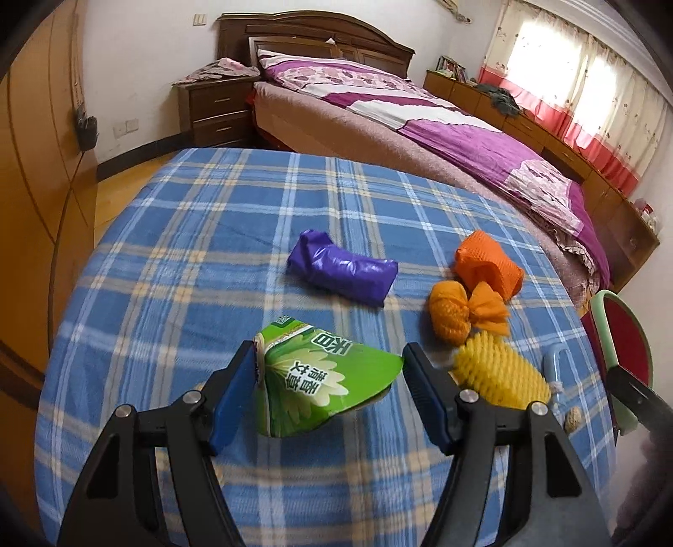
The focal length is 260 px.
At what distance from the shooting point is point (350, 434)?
0.127 metres

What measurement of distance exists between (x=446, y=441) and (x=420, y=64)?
141.39 inches

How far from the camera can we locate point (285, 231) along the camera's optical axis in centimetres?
22.1

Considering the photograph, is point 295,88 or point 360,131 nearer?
point 360,131

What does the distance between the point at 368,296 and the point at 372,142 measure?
83.4 centimetres

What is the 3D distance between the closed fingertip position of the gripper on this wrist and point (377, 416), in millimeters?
54

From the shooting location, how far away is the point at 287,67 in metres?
1.194

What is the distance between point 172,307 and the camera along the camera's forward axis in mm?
154

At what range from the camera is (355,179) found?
0.306m

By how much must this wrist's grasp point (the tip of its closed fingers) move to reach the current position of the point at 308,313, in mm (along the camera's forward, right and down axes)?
(44, -16, -11)

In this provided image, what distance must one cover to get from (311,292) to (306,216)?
8.8 cm

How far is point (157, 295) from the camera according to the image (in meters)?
0.156

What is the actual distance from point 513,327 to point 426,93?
2.538 m

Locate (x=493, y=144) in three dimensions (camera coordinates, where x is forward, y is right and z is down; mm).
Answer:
(1016, 824, -693)

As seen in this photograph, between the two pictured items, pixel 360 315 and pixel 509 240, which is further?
pixel 509 240

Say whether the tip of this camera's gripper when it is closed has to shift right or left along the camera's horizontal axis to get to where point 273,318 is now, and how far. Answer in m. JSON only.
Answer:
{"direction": "left", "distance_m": 0.039}

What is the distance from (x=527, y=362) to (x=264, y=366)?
18.4 cm

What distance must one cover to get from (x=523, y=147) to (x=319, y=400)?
2.155m

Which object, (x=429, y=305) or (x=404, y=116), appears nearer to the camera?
(x=429, y=305)

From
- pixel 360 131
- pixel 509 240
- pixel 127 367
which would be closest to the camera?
pixel 127 367

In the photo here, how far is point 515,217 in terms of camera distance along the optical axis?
364 mm

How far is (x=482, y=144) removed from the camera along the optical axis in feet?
3.061

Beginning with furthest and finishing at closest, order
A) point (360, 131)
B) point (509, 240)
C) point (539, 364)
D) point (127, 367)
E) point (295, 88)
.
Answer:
1. point (295, 88)
2. point (360, 131)
3. point (509, 240)
4. point (539, 364)
5. point (127, 367)

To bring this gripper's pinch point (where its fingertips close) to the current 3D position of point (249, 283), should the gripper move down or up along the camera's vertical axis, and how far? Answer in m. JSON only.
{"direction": "up", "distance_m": 0.031}

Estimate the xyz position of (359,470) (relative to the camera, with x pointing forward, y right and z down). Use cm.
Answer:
(11.3, 1.4, 10.6)

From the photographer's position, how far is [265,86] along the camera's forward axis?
3.815 ft

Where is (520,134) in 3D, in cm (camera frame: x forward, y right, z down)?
(195.8, 207.0, -159.0)
